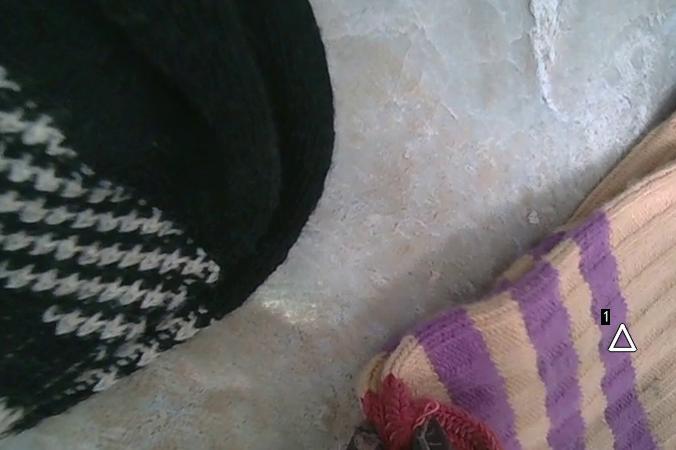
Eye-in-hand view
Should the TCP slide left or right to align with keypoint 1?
right
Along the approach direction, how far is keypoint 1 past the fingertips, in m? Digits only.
0.041
